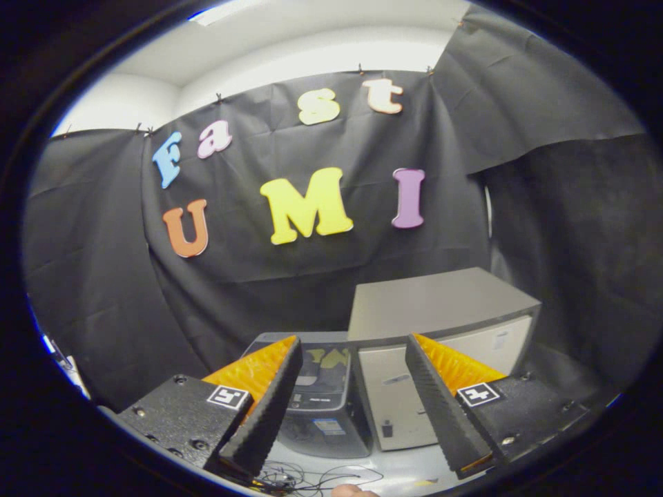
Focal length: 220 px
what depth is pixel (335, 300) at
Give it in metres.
1.004 metres
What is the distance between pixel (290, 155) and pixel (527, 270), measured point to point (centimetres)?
115.1 centimetres
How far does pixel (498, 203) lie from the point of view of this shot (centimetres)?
73.4 centimetres
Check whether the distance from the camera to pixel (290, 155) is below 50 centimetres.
no
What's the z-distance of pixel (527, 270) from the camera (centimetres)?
60.3 centimetres
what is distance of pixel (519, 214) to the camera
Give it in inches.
23.8 inches
